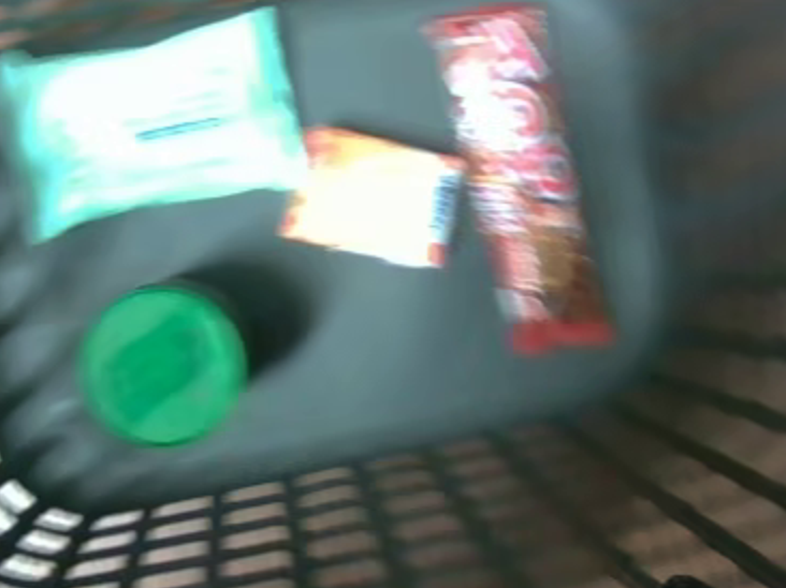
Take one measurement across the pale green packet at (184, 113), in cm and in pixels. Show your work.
Real size ~ 13.6 cm
Edges: (12, 149), (290, 92)
Size in the image = sqrt((290 - 12)**2 + (149 - 92)**2) = 284 px
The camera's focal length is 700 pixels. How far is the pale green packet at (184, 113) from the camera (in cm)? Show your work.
Distance from the camera = focal length * real size / size in the image = 700 * 13.6 / 284 = 33.5 cm
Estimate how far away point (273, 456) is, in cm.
37.1
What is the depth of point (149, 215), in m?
0.352
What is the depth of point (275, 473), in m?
0.368
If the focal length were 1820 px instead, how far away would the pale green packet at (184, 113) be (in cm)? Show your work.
Distance from the camera = focal length * real size / size in the image = 1820 * 13.6 / 284 = 87.2 cm
